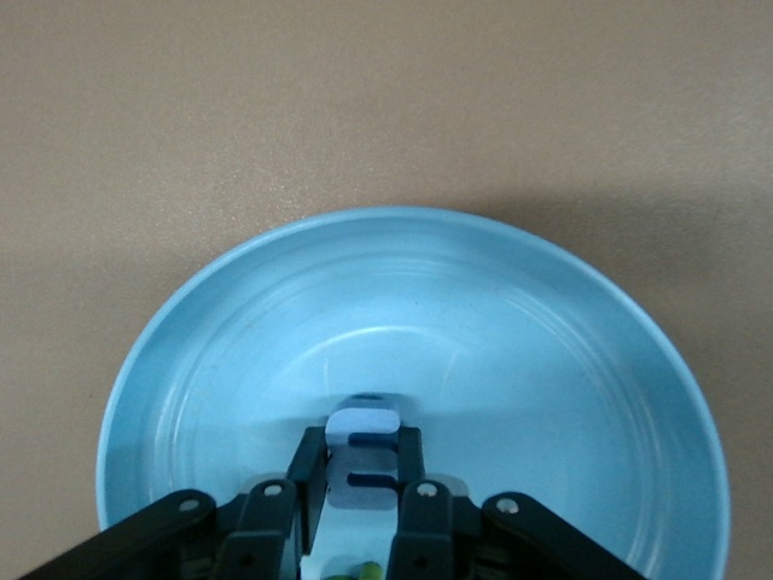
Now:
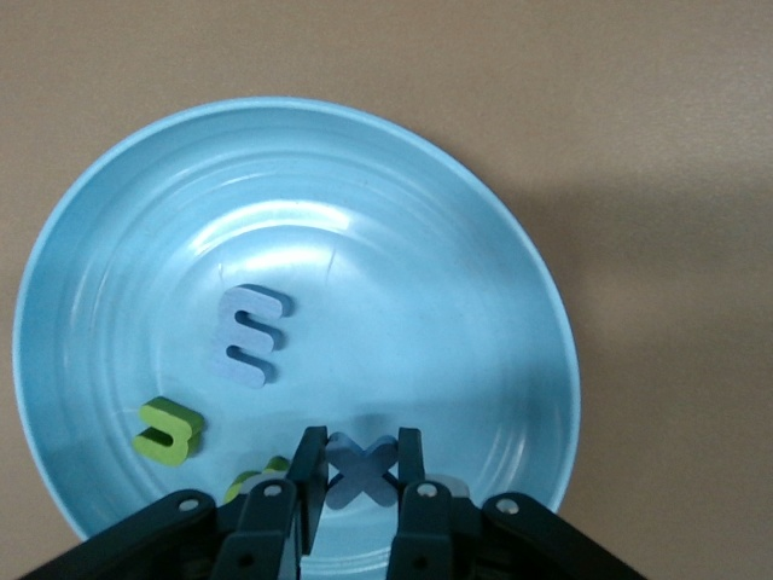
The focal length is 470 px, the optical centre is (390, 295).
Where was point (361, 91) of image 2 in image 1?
[491, 191]
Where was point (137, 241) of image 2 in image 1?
[236, 333]
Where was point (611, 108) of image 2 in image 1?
[748, 228]
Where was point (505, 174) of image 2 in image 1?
[634, 286]
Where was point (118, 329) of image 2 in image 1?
[205, 422]
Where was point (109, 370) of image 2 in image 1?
[190, 465]
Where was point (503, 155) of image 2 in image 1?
[633, 266]
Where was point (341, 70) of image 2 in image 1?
[470, 168]
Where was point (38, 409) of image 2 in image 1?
[117, 512]
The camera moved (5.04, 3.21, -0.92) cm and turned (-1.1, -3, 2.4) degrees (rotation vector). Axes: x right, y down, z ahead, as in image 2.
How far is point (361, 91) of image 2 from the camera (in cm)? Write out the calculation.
Match in image 1: (491, 191)
Lens distortion: small
Without the rotation = (491, 191) rotated by (1.1, 3, -2.4) degrees = (513, 175)
Disparity in x = 513 − 361 = 152 px
Pixels from centre = 513 − 390 = 123 px
Depth = (focal length × move right − pixels from centre × move ahead) / disparity = (470 × 5.04 − 123 × (-0.92)) / 152 = (2368.8 − (-113.16)) / 152 = 2481.96 / 152 = 16.3 cm
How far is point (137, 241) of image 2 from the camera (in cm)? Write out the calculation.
Match in image 1: (236, 333)
Lens distortion: small
Without the rotation = (236, 333) rotated by (1.1, 3, -2.4) degrees = (265, 329)
Disparity in x = 265 − 137 = 128 px
Pixels from centre = 265 − 390 = -125 px
Depth = (focal length × move right − pixels from centre × move ahead) / disparity = (470 × 5.04 − (-125) × (-0.92)) / 128 = (2368.8 − 115) / 128 = 2253.8 / 128 = 17.6 cm
